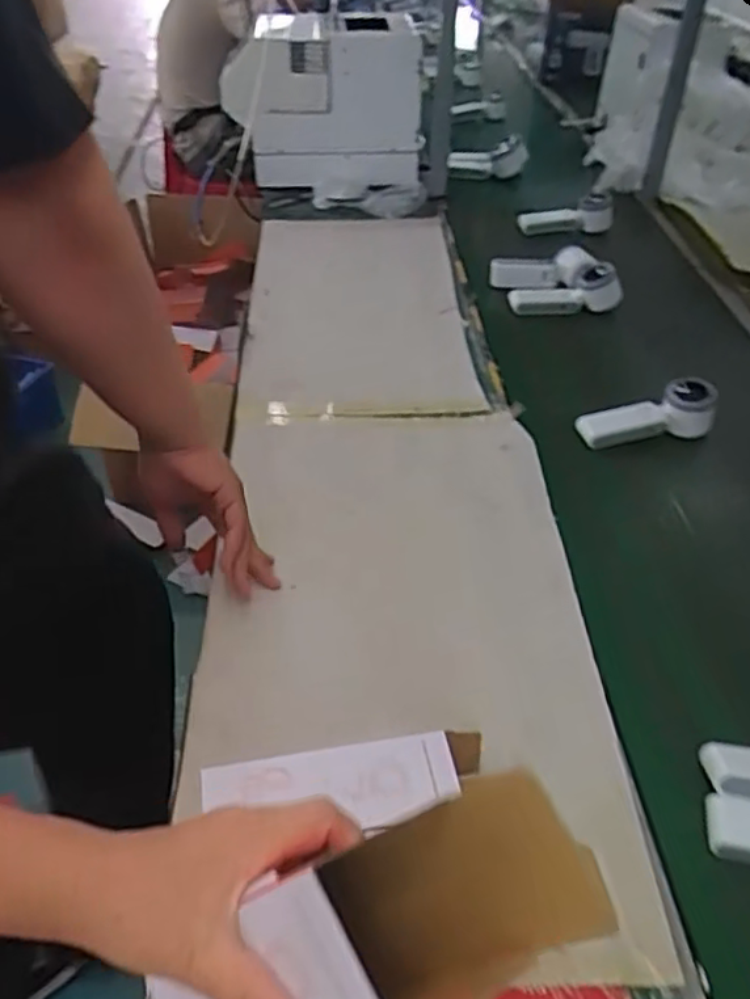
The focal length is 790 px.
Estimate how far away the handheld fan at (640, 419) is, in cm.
96.5
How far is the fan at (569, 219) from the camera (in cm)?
143.6
